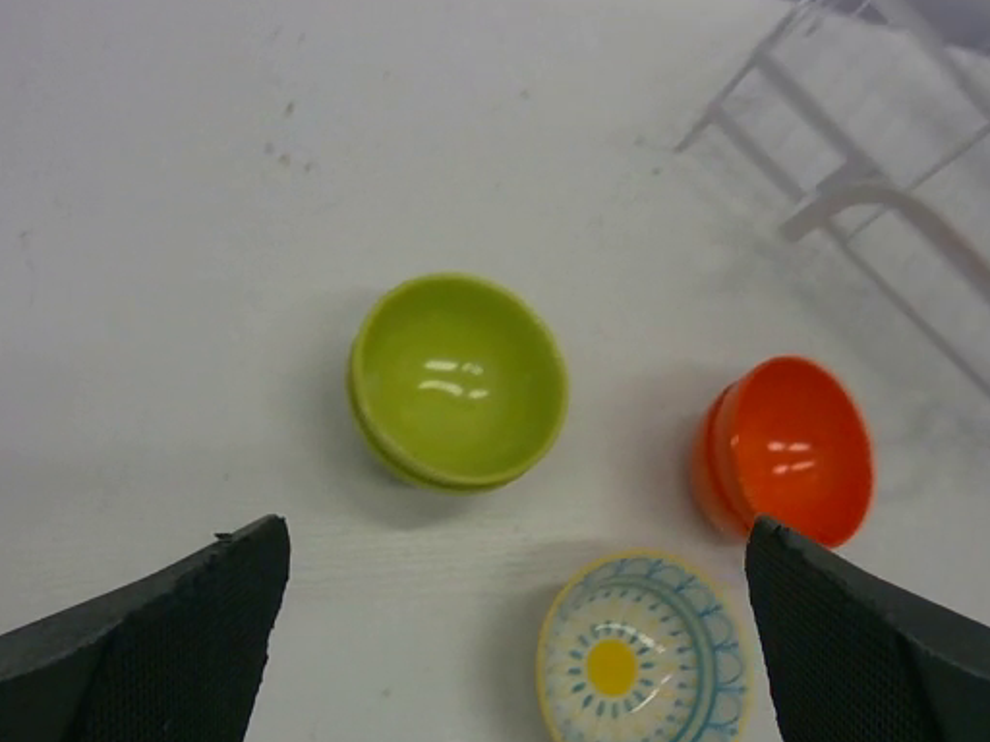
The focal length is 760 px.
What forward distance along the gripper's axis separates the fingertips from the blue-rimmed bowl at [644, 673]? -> 106 mm
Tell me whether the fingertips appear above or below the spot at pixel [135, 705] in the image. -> above
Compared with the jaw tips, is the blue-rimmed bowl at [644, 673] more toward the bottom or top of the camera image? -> bottom
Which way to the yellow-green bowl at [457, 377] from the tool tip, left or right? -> left
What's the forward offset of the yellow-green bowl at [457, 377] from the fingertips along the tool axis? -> 229 mm
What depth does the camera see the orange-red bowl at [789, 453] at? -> 471 mm
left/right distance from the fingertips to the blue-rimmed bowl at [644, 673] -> right by 63 mm
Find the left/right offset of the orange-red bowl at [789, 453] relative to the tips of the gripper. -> right by 160 mm
